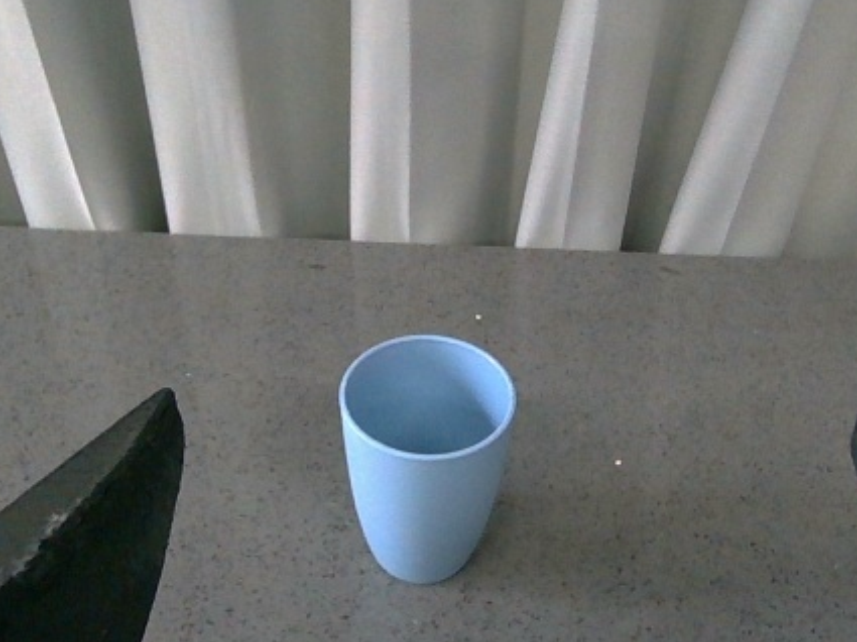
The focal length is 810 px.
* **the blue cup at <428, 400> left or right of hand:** left
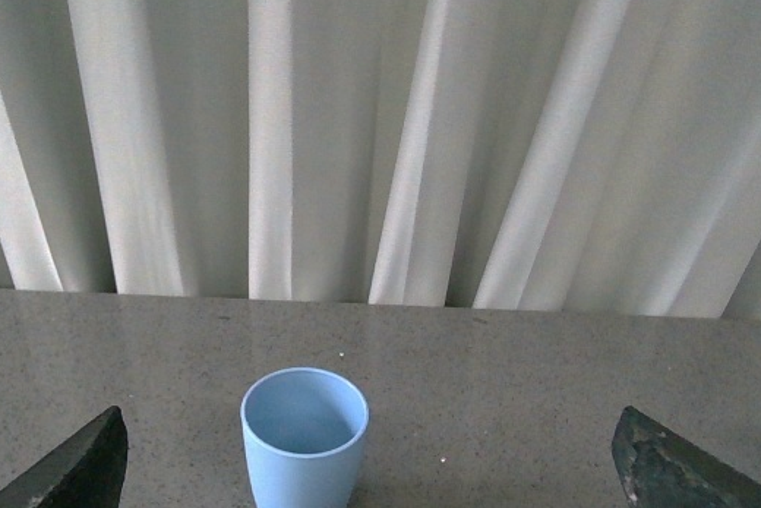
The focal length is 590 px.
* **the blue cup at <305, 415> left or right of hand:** left
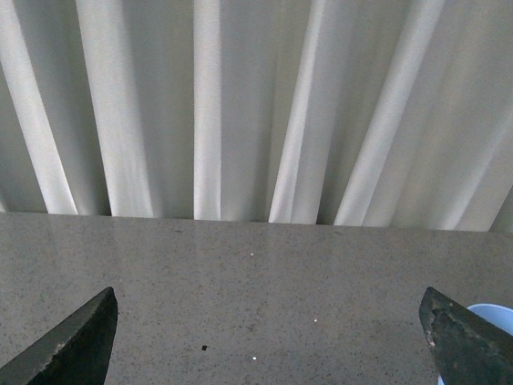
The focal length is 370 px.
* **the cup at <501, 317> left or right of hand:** right
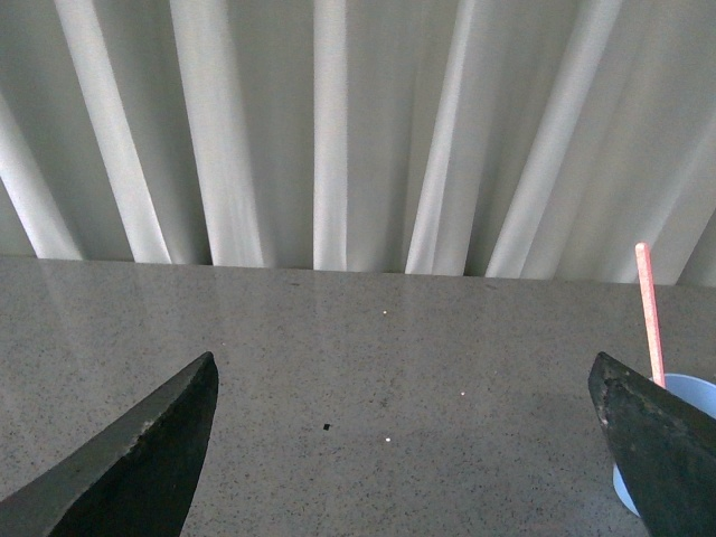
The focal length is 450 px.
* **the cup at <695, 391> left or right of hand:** right
